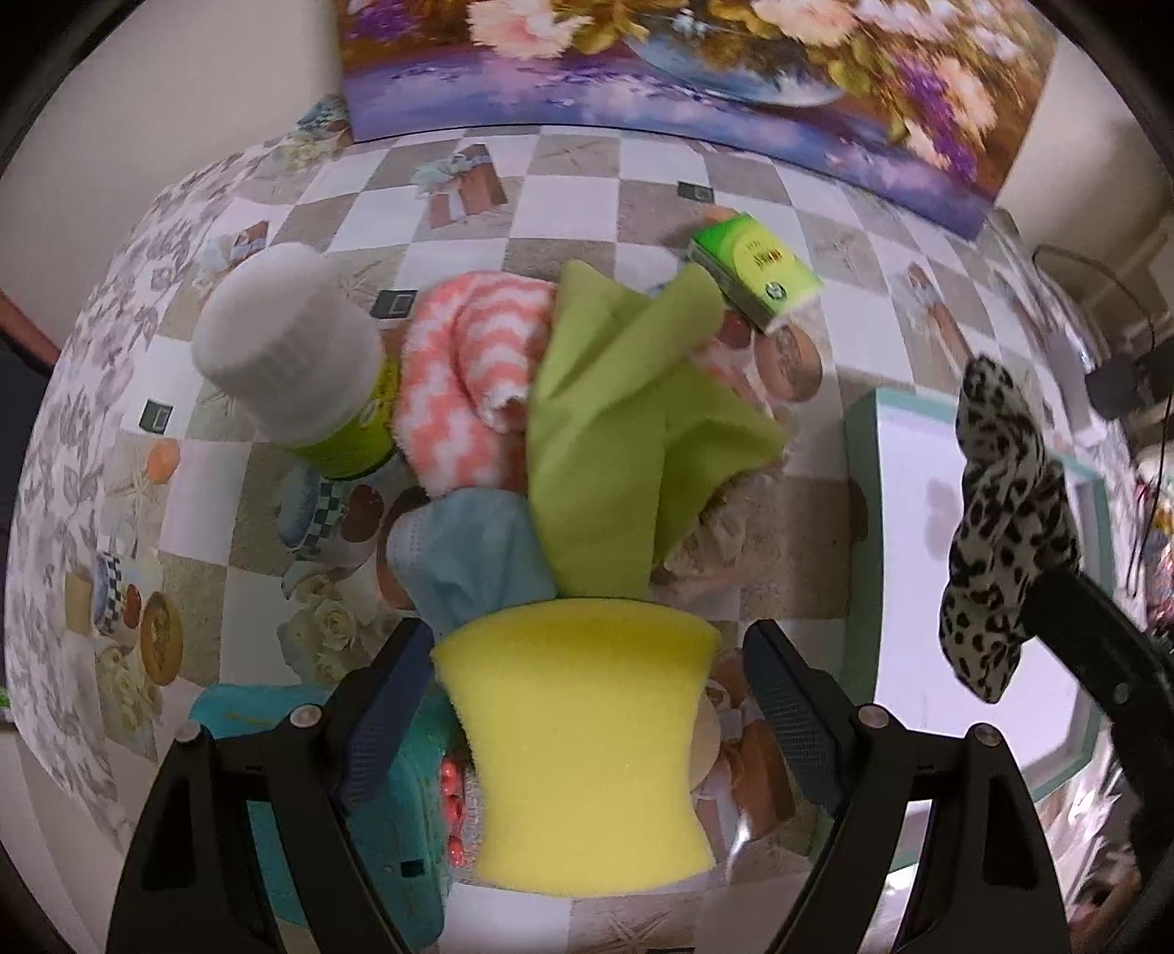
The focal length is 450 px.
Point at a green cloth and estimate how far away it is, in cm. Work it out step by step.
Position in the image: (624, 426)
Edges: (656, 293), (656, 565)
Size in the image = 565 - 293 = 272 px
Physical size ≈ 9.8 cm
Distance = focal length · physical size / size in the image = 450 · 9.8 / 272 = 16.2 cm
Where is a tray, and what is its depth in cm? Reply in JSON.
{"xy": [903, 514], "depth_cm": 18.7}
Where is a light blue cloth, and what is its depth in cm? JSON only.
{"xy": [478, 558], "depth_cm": 14.8}
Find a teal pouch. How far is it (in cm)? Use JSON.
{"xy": [397, 823], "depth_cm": 8.1}
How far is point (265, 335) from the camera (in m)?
0.09
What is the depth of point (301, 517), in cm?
18.2
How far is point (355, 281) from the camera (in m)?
0.22
